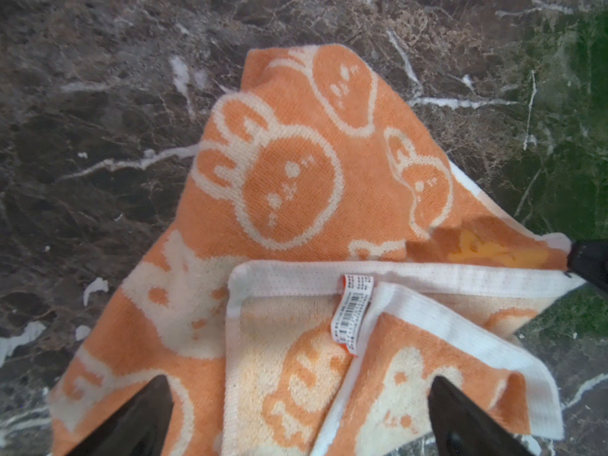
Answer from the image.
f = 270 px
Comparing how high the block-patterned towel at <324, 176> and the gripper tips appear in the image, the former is higher.
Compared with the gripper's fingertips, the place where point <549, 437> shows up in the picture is lower.
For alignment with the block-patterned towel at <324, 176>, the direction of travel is right.
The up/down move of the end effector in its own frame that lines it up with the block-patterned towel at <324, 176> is 6 cm up.
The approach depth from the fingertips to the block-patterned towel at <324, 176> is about 5 cm.
